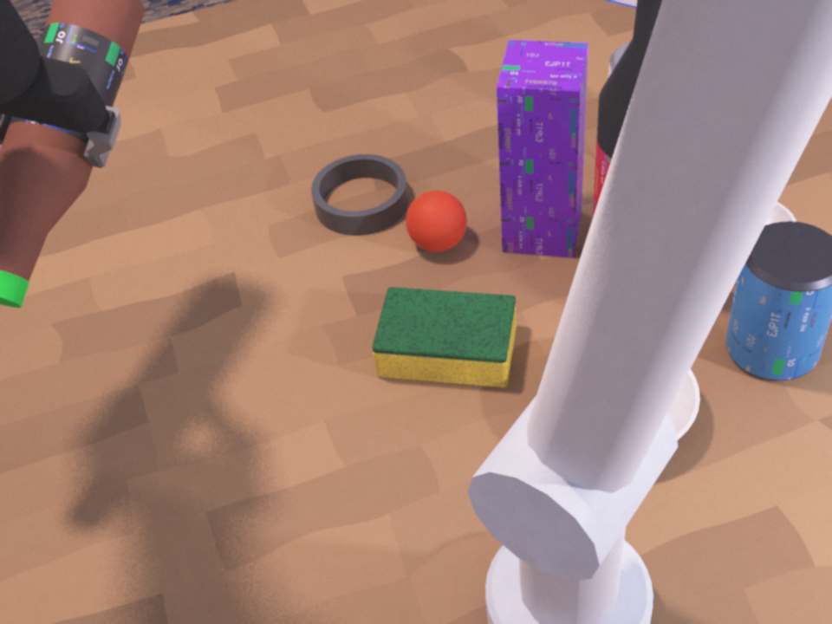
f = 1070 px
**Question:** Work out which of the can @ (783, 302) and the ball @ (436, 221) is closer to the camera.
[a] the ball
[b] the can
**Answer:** b

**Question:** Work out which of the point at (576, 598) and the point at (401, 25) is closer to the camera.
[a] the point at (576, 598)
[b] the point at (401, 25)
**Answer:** a

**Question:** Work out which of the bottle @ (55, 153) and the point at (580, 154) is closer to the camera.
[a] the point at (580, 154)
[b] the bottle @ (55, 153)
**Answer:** b

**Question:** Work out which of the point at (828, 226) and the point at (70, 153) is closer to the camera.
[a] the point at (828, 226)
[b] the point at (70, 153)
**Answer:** b

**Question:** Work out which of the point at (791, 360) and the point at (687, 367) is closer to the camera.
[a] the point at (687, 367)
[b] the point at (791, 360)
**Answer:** a

